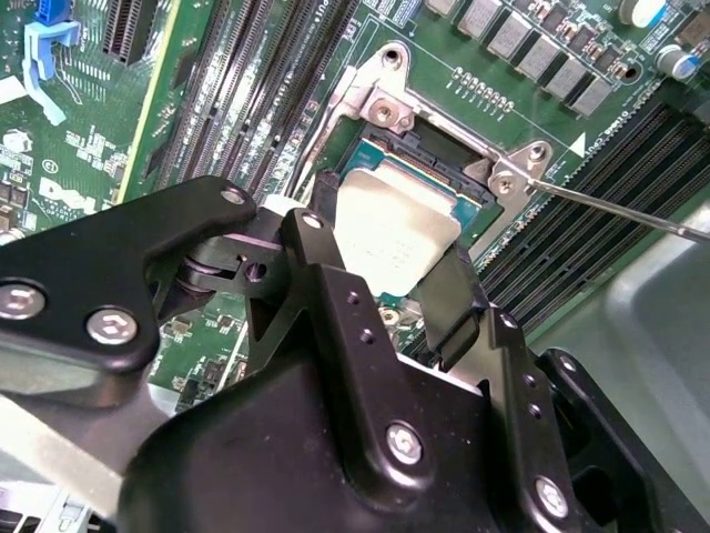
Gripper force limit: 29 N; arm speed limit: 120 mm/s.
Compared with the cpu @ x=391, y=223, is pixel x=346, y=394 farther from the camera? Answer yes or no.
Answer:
No.
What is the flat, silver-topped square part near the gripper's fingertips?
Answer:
A computer processor (CPU)
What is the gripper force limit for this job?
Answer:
29 N
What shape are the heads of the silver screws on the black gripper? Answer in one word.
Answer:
Round
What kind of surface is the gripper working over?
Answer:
A green circuit board
